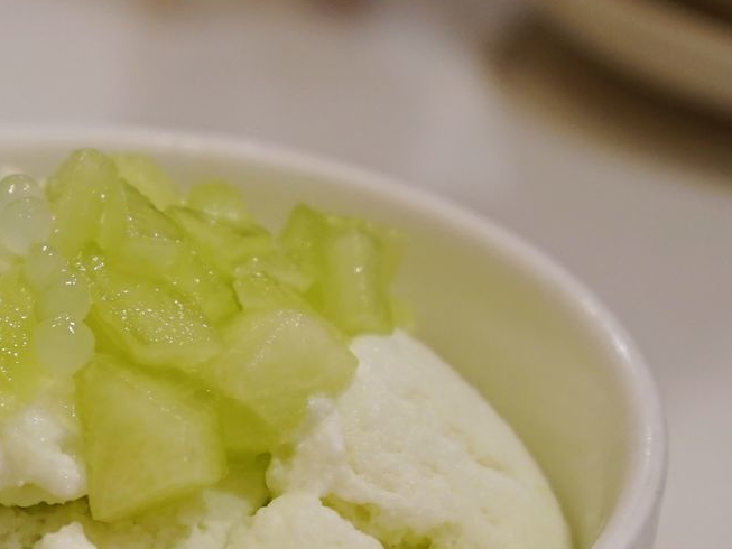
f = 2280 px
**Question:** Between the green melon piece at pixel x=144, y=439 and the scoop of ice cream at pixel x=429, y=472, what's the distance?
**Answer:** 1.4 inches

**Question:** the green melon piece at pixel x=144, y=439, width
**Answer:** 0.6 inches

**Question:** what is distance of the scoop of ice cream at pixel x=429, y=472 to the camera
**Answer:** 9.7 inches

